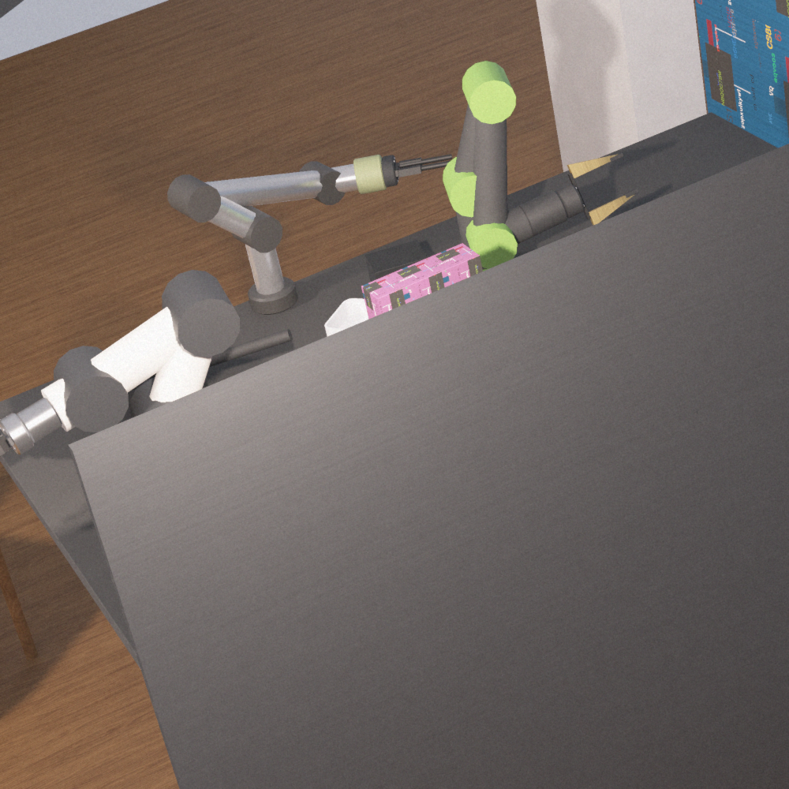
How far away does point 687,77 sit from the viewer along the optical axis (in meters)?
4.982

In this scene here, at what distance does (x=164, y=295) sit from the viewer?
3.436 m

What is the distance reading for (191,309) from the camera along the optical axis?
3348mm

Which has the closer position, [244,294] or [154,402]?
[154,402]

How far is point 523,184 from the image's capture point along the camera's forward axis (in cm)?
628.0

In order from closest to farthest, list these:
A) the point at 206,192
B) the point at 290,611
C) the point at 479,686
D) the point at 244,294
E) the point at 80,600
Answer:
1. the point at 290,611
2. the point at 479,686
3. the point at 206,192
4. the point at 80,600
5. the point at 244,294

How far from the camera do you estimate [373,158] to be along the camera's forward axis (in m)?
4.127

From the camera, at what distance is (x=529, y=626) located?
3400mm

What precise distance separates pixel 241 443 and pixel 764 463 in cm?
95.8

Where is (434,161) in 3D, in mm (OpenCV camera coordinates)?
(79, -461, 4172)

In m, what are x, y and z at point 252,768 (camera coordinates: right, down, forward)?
(-0.220, 0.577, 3.261)

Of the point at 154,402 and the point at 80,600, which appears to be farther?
the point at 80,600

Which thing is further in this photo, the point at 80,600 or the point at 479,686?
the point at 80,600

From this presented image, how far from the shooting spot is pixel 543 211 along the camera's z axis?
12.534ft

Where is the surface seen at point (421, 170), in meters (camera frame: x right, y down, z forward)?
(0.053, -0.436, 4.101)

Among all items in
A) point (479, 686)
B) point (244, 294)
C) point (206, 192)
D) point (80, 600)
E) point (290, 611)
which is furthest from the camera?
point (244, 294)

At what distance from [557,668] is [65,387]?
92.6 centimetres

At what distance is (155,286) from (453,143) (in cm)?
109.2

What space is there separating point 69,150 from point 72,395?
383.9 cm

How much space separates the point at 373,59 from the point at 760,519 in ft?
13.252

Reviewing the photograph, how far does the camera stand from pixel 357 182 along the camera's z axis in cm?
412.1

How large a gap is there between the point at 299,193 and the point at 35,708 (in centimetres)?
135.1

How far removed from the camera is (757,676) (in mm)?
3690
